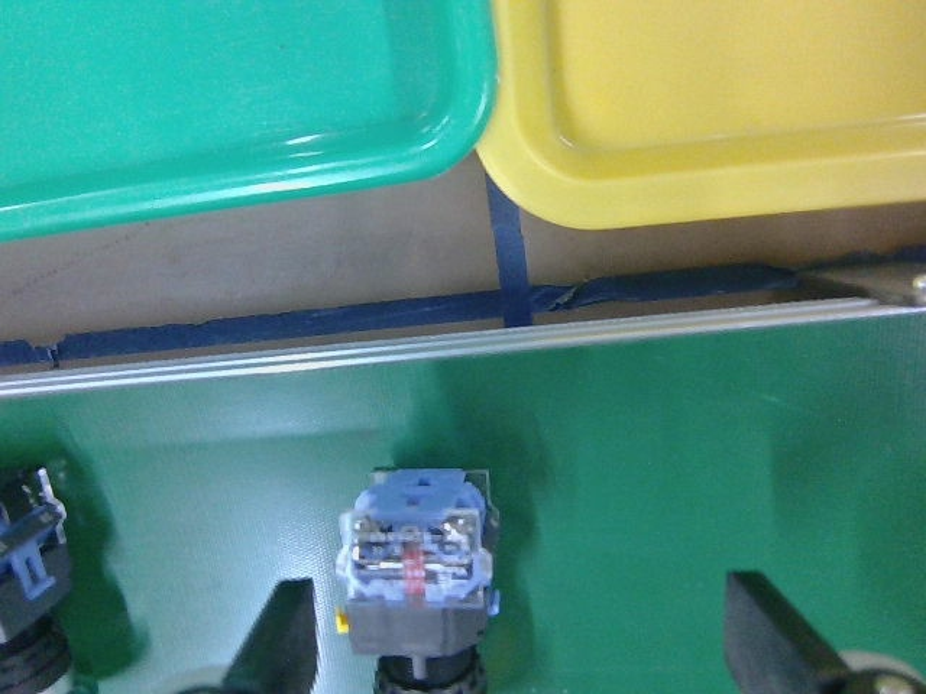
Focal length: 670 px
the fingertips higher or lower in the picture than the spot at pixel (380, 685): higher
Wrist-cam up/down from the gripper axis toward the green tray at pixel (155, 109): up
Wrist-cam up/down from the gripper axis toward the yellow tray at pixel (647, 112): up
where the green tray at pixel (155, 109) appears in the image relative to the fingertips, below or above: above
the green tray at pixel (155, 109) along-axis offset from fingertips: 8.2 centimetres
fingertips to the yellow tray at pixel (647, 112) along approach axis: 6.8 centimetres
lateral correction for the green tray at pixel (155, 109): left
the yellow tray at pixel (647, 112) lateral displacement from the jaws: 4.6 centimetres right
